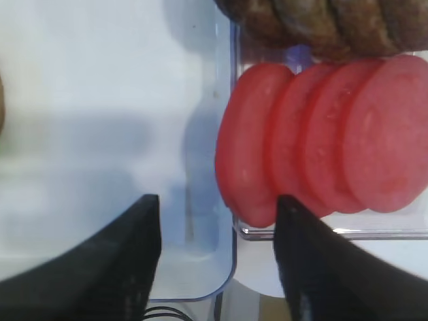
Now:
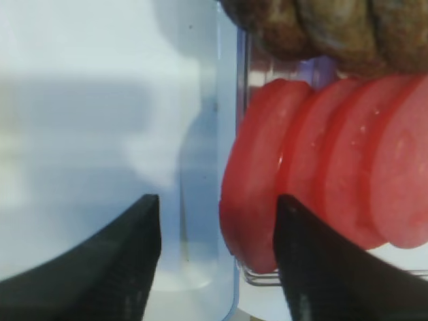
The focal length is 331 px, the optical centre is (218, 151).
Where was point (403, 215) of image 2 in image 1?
[375, 181]
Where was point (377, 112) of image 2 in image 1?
[348, 92]
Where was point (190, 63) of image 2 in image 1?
[193, 57]
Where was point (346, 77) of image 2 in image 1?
[319, 61]
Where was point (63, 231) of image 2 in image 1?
[84, 206]
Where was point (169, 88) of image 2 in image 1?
[175, 79]
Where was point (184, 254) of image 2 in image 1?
[189, 228]
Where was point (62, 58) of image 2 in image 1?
[88, 55]
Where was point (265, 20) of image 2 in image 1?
[247, 10]
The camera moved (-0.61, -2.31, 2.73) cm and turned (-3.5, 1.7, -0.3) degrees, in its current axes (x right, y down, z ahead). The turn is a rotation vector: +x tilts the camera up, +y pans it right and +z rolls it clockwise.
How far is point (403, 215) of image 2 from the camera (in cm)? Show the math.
In image 1: (375, 181)
Lens distortion: small
Without the rotation = (375, 181) rotated by (3.5, -1.7, 0.3) degrees = (362, 161)
Disparity in y = 161 - 215 = -54 px
Pixels from centre = 161 - 151 = 10 px
Depth = (focal length * move down - pixels from centre * move ahead) / disparity = (331 * (-2.31) - 10 * 2.73) / (-54) = (-764.61 - 27.3) / (-54) = -791.91 / (-54) = 14.7 cm
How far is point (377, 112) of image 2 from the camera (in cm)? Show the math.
In image 1: (348, 92)
Lens distortion: small
Without the rotation = (348, 92) rotated by (3.5, -1.7, 0.3) degrees = (339, 72)
Disparity in y = 72 - 112 = -40 px
Pixels from centre = 72 - 151 = -79 px
Depth = (focal length * move down - pixels from centre * move ahead) / disparity = (331 * (-2.31) - (-79) * 2.73) / (-40) = (-764.61 - (-215.67)) / (-40) = -548.94 / (-40) = 13.7 cm
